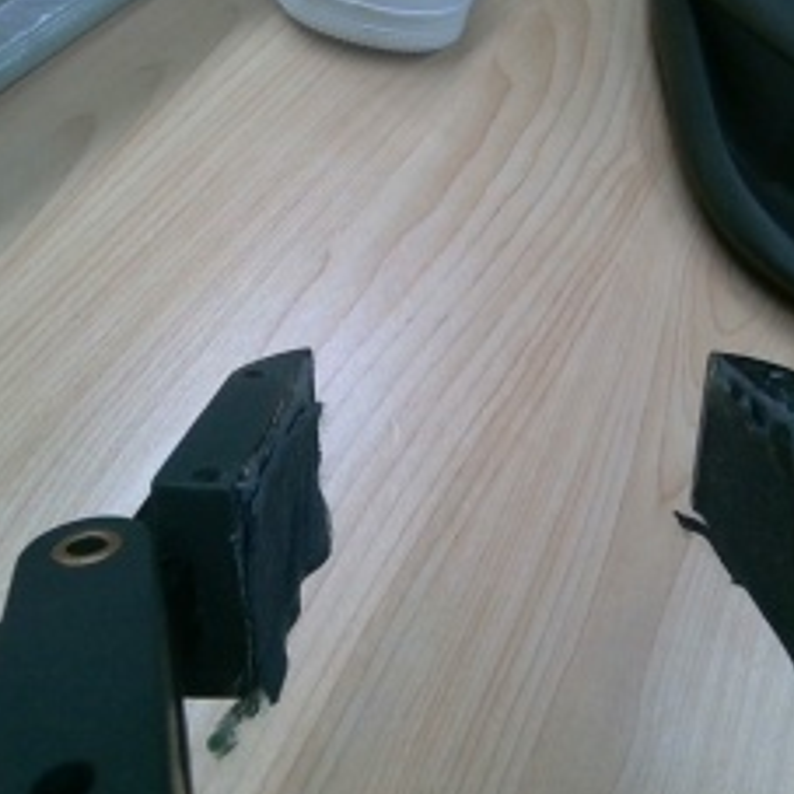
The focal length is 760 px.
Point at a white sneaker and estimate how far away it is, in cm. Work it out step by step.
Position in the image: (400, 15)
Edge pixels: (292, 15), (466, 15)
Size in the image = 466 - 292 = 174 px
Real size ~ 6.8 cm
Distance from the camera = focal length * real size / size in the image = 760 * 6.8 / 174 = 29.7 cm
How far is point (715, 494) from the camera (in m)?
0.10
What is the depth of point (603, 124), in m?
0.32
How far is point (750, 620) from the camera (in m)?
0.22
